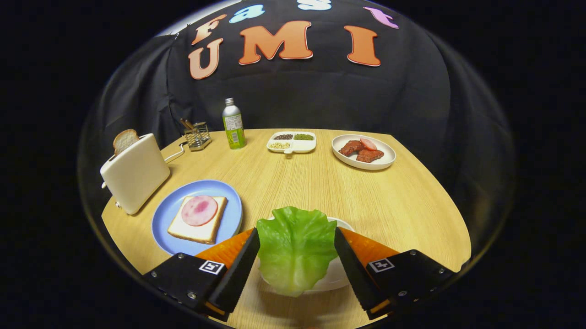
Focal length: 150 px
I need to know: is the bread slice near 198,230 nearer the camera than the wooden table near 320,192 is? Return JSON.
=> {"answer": true}
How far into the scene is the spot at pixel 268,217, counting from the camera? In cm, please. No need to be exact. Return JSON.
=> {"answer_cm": 25}
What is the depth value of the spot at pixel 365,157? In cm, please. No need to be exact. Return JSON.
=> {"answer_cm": 39}
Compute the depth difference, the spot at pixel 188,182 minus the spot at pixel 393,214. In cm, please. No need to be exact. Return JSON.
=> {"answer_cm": 9}
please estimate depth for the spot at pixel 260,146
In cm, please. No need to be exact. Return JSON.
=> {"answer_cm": 50}
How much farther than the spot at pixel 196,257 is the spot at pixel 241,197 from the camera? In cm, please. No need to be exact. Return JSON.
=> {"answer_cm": 23}
